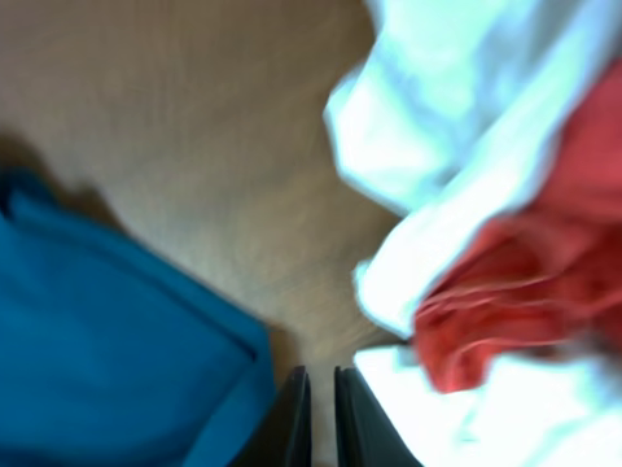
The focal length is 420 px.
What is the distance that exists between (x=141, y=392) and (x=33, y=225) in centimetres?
13.7

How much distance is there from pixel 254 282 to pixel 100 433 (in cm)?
15.5

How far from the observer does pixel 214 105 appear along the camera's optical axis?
0.26m

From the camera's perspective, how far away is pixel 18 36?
11.79 inches

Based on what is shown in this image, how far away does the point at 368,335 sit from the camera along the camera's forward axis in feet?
0.80

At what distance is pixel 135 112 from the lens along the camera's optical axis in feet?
0.91

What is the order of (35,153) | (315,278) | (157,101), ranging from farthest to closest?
(35,153), (157,101), (315,278)

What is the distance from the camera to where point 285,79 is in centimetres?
25.2

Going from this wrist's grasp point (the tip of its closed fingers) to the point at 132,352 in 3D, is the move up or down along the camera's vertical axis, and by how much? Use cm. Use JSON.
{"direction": "down", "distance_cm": 4.4}

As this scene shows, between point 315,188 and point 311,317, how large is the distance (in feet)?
0.25

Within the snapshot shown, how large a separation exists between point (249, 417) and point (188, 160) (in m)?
0.16

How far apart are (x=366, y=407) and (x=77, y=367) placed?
0.942ft

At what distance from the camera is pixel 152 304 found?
0.28 metres

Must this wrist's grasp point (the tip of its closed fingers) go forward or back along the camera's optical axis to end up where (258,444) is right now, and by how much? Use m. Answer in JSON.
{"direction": "back", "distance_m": 0.034}

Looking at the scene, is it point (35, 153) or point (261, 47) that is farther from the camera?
point (35, 153)

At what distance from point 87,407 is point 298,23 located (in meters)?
0.29

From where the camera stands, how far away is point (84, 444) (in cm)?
29.4

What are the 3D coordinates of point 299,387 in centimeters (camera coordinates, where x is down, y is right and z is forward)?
(2.9, -0.2, 8.0)

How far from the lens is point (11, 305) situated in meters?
0.30

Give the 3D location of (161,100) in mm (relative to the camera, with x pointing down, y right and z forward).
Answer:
(-85, -96, 273)

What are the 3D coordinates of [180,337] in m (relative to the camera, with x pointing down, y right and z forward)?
(0.067, -0.083, 0.274)

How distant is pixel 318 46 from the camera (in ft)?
0.81

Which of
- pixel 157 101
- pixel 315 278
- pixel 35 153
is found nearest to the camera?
pixel 315 278

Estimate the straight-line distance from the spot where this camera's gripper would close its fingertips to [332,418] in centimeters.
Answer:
17.3

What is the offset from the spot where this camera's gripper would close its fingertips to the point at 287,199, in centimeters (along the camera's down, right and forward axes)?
(-5.5, -1.9, 15.9)

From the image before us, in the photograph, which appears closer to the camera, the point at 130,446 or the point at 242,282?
the point at 242,282

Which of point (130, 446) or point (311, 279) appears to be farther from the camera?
point (130, 446)
